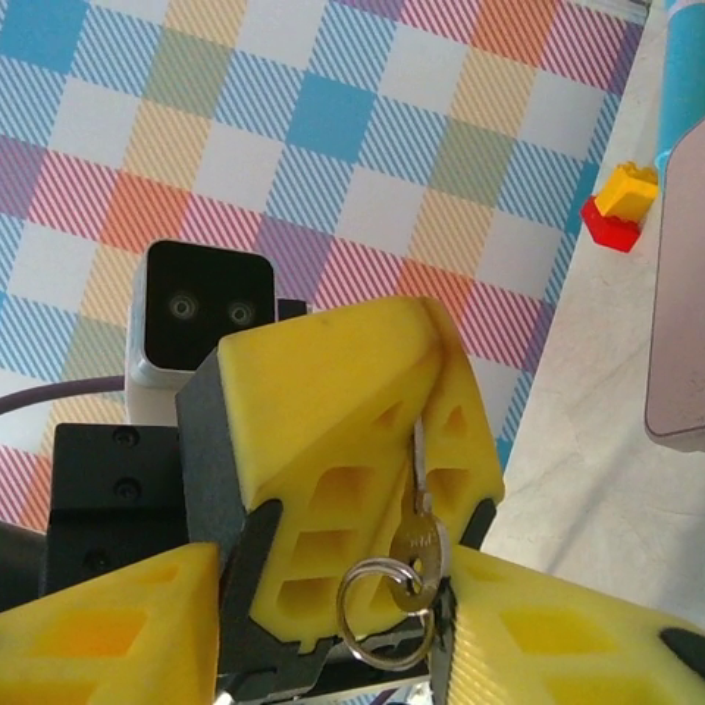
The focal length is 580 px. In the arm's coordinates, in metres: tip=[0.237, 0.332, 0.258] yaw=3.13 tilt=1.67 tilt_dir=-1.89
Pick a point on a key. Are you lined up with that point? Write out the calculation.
Key: pixel (419, 544)
Where the gripper would land, going straight down: (322, 572)
Gap right in the picture ≈ 0.009 m
Gap up in the picture ≈ 0.000 m
Picture right, in the arm's axes = (cos(yaw), sin(yaw)) = (cos(3.13), sin(3.13)) = (-1.000, 0.012)
Picture up, in the arm's axes = (-sin(yaw), cos(yaw)) = (-0.012, -1.000)
Move = gap right * picture right + gap up * picture up = 0.009 * (-1.000, 0.012) + 0.000 * (-0.012, -1.000) = (-0.009, 0.000) m
Target = tip + move = (0.237, 0.332) + (-0.009, 0.000) = (0.228, 0.332) m
Distance to move = sqrt((-0.009)^2 + 0.000^2) = 0.009 m
Lined up (within 0.02 m)? 0.009 < 0.02, so yes
